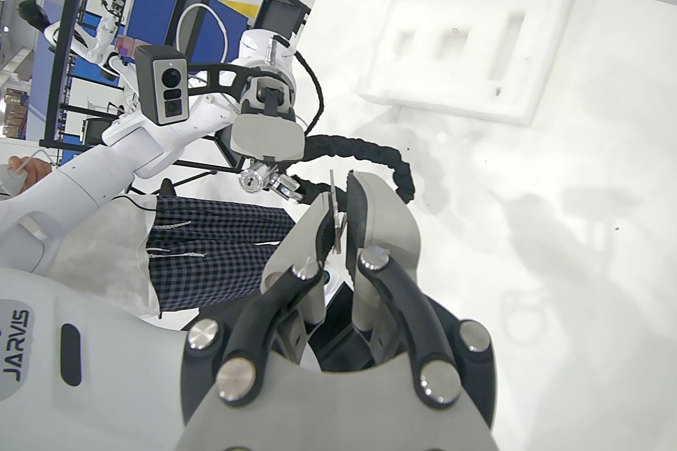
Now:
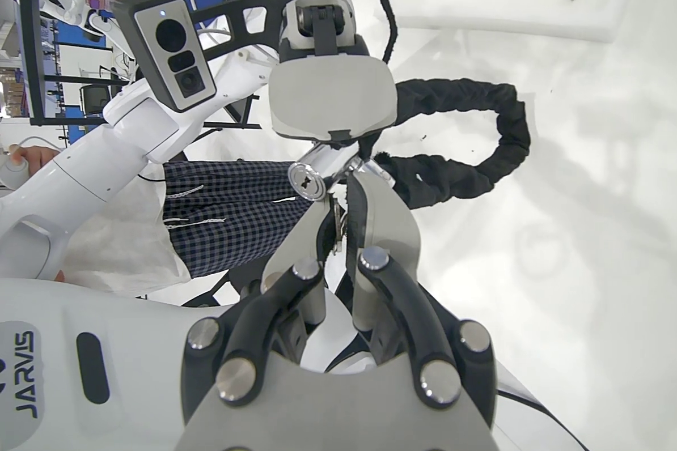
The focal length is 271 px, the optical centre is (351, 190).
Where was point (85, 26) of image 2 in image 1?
[104, 65]
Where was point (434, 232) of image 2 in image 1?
hidden
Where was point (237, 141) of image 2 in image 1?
[228, 186]
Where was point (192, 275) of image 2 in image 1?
[162, 308]
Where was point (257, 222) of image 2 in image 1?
[235, 261]
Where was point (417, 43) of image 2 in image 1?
[389, 116]
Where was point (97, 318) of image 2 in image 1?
[82, 314]
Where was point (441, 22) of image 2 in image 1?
[406, 103]
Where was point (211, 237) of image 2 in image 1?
[188, 270]
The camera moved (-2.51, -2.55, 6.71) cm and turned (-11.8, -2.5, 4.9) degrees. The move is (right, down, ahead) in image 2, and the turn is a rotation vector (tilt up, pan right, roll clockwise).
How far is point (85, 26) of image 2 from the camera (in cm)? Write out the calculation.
In image 1: (104, 65)
Lens distortion: too large to triangulate
Depth by eye ≈ 169.0 cm
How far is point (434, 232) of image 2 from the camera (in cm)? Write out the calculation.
In image 1: hidden, so can't triangulate
Depth by eye ≈ 43.6 cm
